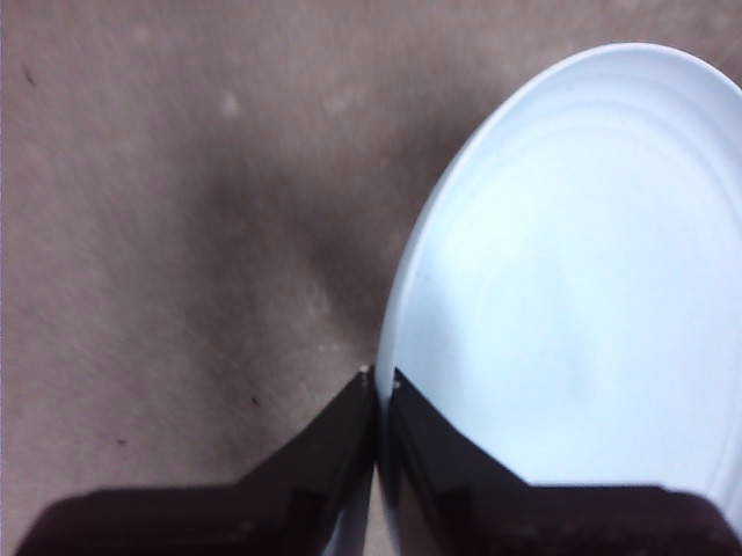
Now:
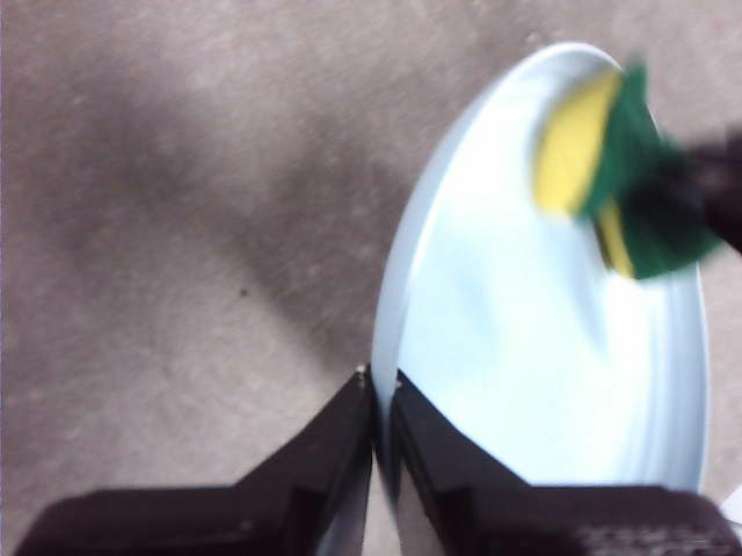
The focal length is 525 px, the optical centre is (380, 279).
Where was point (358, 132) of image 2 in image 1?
hidden
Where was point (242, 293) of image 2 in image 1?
hidden
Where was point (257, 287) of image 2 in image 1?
hidden
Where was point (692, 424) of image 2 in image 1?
out of view
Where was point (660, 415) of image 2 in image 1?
out of view
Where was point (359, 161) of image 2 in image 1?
hidden
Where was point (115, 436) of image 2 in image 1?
hidden
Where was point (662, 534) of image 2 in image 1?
on the gripper
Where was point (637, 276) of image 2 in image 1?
out of view
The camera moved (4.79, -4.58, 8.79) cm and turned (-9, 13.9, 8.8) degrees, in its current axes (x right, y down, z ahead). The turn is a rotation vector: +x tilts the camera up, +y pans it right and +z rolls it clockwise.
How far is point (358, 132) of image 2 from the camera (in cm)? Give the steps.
Match in image 1: hidden, so can't triangulate
Estimated depth: about 27.9 cm
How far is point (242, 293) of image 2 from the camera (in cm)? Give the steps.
Match in image 1: hidden, so can't triangulate
Estimated depth: about 24.9 cm
